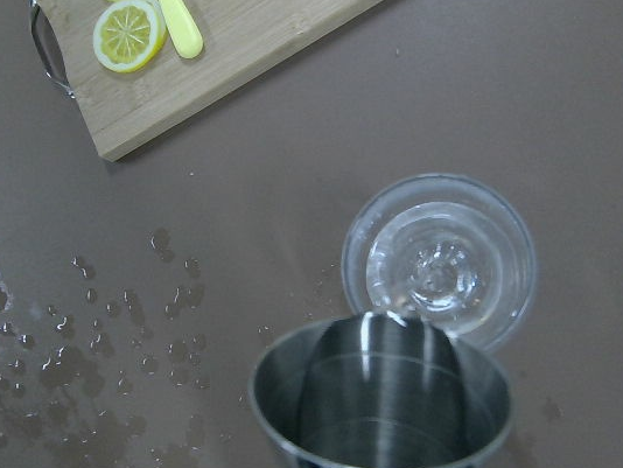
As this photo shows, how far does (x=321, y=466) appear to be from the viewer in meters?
0.21

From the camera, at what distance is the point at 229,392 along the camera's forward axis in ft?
1.30

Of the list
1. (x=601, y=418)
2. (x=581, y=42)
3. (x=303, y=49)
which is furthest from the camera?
(x=303, y=49)

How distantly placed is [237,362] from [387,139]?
195 mm

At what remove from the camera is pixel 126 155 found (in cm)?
44.1

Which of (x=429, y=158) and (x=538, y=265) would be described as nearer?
(x=538, y=265)

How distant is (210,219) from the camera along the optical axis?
0.42 metres

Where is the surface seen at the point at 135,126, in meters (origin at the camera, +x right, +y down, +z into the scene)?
(-0.135, -0.083, 0.423)

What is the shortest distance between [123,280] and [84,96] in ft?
0.49

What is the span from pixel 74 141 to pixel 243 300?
200mm

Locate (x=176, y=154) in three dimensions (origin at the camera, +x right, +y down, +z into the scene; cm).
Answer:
(-10.6, -6.2, 42.9)

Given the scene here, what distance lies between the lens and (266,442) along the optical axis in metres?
0.39

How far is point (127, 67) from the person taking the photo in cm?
42.0

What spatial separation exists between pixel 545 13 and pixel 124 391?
41.1 cm

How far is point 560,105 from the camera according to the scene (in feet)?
1.18

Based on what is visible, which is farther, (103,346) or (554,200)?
(103,346)

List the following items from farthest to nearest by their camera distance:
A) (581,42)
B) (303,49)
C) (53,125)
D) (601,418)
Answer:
(53,125) > (303,49) > (581,42) > (601,418)

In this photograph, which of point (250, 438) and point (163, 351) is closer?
point (250, 438)

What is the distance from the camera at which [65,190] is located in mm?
452

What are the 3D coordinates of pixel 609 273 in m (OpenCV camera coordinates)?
(0.189, 0.025, 0.340)

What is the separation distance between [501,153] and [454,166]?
32 mm

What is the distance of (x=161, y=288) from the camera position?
1.379 feet

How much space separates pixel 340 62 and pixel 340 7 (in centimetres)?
3.7
